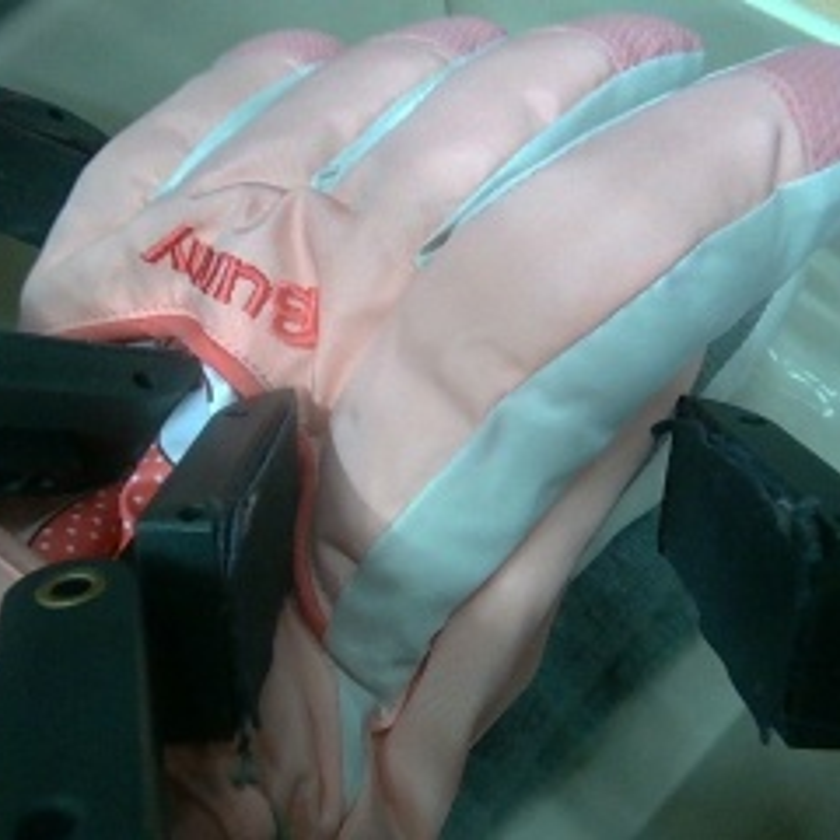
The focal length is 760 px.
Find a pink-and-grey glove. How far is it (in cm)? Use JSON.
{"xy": [449, 222], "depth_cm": 8.2}
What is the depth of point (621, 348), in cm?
7.4
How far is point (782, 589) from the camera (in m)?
0.07
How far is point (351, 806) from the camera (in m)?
0.08
